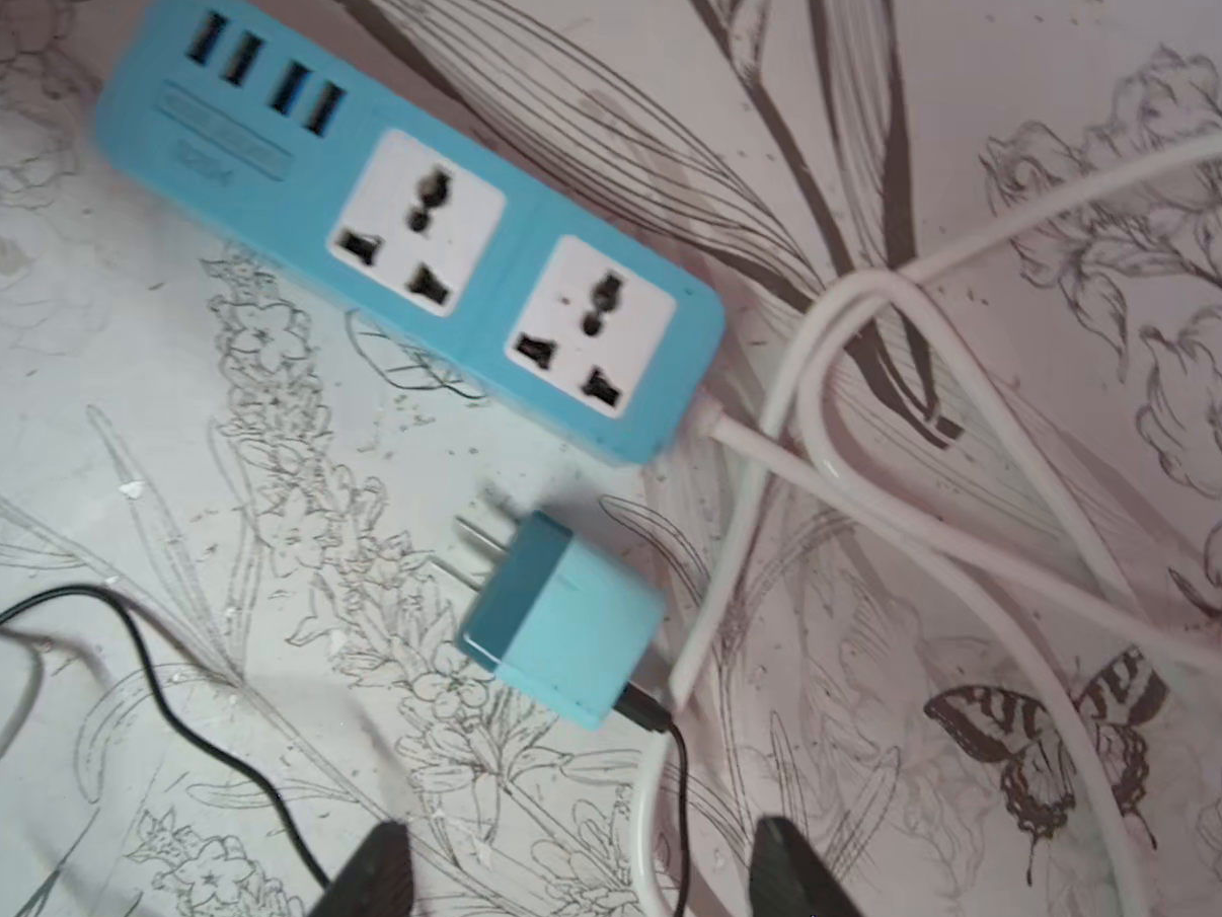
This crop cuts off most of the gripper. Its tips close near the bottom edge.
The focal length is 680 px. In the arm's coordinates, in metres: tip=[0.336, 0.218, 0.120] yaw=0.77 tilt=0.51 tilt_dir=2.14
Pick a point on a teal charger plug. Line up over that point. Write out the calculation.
Teal charger plug: pixel (561, 622)
Going straight down, the gripper lands at: (549, 693)
Offset right in the picture ≈ 0.003 m
Offset up in the picture ≈ 0.018 m
Picture right, in the arm's axes = (cos(yaw), sin(yaw)) = (cos(0.77), sin(0.77)) = (0.718, 0.696)
Picture up, in the arm's axes = (-sin(yaw), cos(yaw)) = (-0.696, 0.718)
Move = offset right × picture right + offset up × picture up = 0.003 × (0.718, 0.696) + 0.018 × (-0.696, 0.718) = (-0.010, 0.015) m
Target = tip + move = (0.336, 0.218) + (-0.010, 0.015) = (0.326, 0.233) m
Distance to move = √((-0.010)² + 0.015²) = 0.018 m
Lined up already (within 0.02 m)? 0.018 < 0.02, so yes
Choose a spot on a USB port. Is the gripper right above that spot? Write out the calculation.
USB port: pixel (217, 22)
Going straight down, the gripper lands at: (549, 693)
Offset right in the picture ≈ -0.084 m
Offset up in the picture ≈ 0.155 m
Picture right, in the arm's axes = (cos(yaw), sin(yaw)) = (cos(0.77), sin(0.77)) = (0.718, 0.696)
Picture up, in the arm's axes = (-sin(yaw), cos(yaw)) = (-0.696, 0.718)
Move = offset right × picture right + offset up × picture up = -0.084 × (0.718, 0.696) + 0.155 × (-0.696, 0.718) = (-0.168, 0.053) m
Target = tip + move = (0.336, 0.218) + (-0.168, 0.053) = (0.168, 0.271) m
Distance to move = √((-0.168)² + 0.053²) = 0.176 m
Lined up (within 0.02 m)? 0.176 ≥ 0.02, so no
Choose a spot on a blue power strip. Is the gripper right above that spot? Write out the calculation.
Blue power strip: pixel (244, 120)
Going straight down, the gripper lands at: (549, 693)
Offset right in the picture ≈ -0.076 m
Offset up in the picture ≈ 0.132 m
Picture right, in the arm's axes = (cos(yaw), sin(yaw)) = (cos(0.77), sin(0.77)) = (0.718, 0.696)
Picture up, in the arm's axes = (-sin(yaw), cos(yaw)) = (-0.696, 0.718)
Move = offset right × picture right + offset up × picture up = -0.076 × (0.718, 0.696) + 0.132 × (-0.696, 0.718) = (-0.146, 0.042) m
Target = tip + move = (0.336, 0.218) + (-0.146, 0.042) = (0.190, 0.260) m
Distance to move = √((-0.146)² + 0.042²) = 0.152 m
Lined up (within 0.02 m)? 0.152 ≥ 0.02, so no
